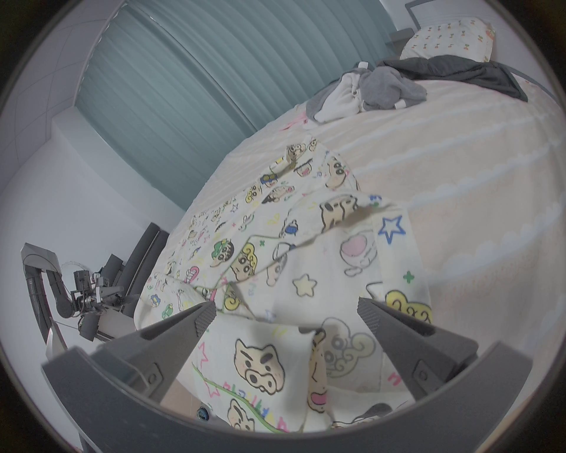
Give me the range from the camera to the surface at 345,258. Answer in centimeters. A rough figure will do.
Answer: 12 centimeters
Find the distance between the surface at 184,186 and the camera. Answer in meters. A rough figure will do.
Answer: 1.83 meters
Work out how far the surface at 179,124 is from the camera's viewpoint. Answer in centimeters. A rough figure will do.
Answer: 123 centimeters
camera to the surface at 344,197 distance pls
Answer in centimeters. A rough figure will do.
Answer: 14 centimeters
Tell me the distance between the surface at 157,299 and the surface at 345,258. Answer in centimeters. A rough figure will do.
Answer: 46 centimeters
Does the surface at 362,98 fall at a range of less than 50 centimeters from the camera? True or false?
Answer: true
